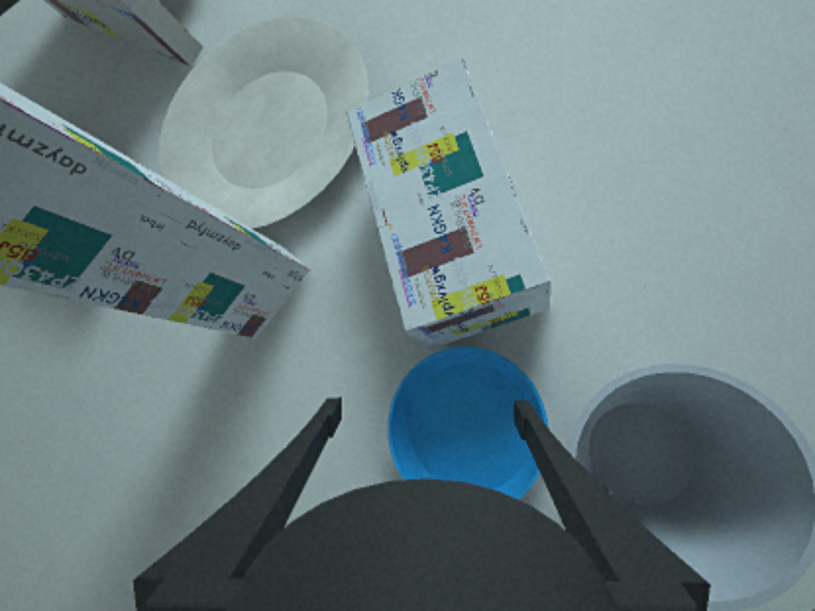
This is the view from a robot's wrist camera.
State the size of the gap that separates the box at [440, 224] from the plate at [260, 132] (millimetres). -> 16
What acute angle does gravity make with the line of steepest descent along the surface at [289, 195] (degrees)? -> 72
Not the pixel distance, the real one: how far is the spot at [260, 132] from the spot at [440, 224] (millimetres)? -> 209
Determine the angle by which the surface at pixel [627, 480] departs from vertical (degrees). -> 90
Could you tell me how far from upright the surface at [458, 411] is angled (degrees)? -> 90
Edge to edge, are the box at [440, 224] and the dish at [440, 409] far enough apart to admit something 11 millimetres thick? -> no
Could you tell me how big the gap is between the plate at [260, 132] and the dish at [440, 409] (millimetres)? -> 137
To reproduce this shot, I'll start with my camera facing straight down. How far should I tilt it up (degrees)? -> 23
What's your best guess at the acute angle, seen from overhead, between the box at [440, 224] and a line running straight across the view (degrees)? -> 75
